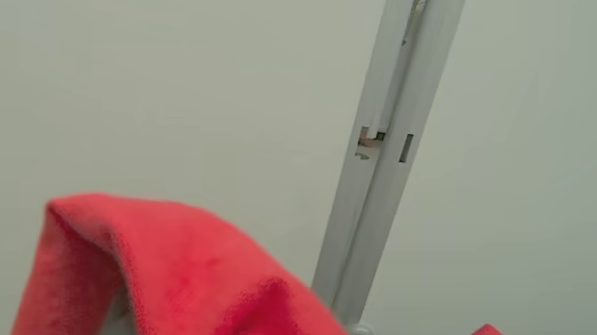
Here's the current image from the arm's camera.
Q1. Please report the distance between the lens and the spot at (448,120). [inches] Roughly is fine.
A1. 27 in

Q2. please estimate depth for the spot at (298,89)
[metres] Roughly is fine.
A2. 0.63 m

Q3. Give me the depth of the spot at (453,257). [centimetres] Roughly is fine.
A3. 75 cm

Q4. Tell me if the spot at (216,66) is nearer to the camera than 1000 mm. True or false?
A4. true

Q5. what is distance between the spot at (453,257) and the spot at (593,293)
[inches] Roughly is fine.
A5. 8 in

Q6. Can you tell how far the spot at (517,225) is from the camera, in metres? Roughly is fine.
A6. 0.76 m

